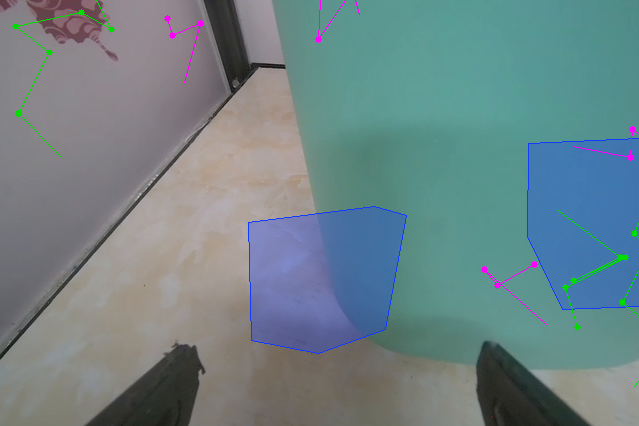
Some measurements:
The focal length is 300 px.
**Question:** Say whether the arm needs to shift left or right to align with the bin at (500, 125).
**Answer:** right

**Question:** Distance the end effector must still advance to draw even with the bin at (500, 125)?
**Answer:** approximately 10 mm

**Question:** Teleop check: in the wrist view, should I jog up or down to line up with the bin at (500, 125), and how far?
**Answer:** 70 mm up

